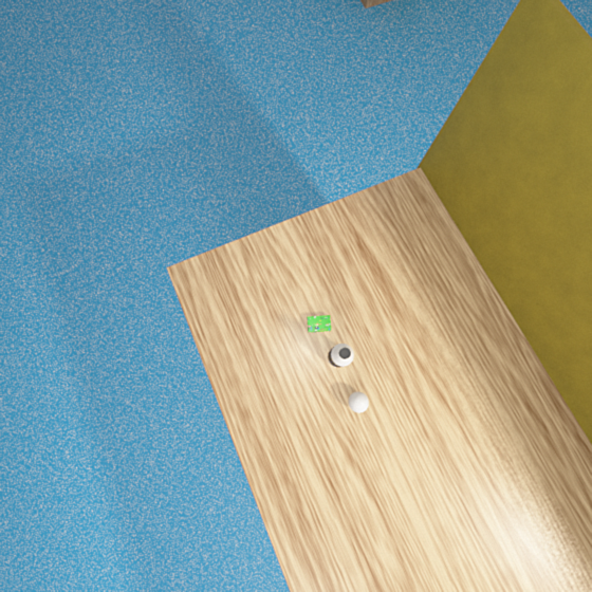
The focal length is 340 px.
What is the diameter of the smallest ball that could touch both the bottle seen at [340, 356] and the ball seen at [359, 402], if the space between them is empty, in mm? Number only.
78
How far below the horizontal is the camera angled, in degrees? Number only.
75
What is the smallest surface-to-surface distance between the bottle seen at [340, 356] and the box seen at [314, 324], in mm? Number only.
49
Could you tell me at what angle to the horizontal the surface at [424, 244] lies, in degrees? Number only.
0
